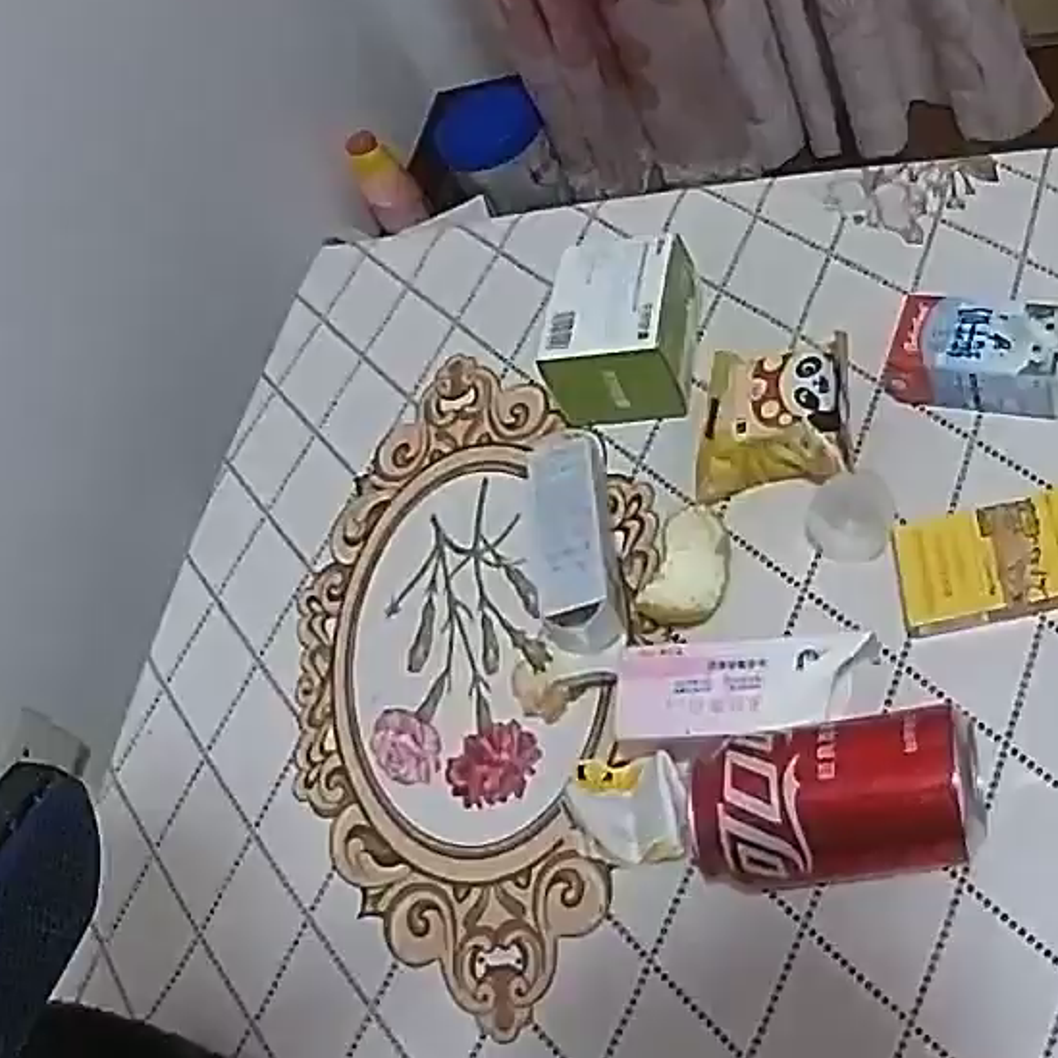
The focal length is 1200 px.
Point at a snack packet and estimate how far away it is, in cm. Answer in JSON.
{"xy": [773, 415], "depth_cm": 56.6}
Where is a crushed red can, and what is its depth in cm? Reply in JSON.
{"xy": [858, 796], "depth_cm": 41.8}
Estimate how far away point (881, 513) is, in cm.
56.3
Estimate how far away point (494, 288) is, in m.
0.762
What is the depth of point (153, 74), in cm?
108.1
